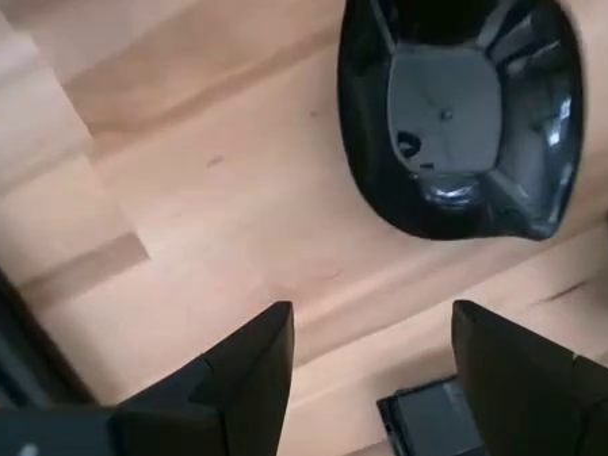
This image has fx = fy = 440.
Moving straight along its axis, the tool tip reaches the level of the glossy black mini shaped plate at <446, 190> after 5.6 centimetres.
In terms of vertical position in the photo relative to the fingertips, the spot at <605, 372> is further down.
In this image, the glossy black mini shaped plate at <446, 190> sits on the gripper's right.
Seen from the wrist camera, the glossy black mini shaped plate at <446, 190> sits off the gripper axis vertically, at 2.2 centimetres up.
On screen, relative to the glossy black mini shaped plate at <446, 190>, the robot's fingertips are lower.
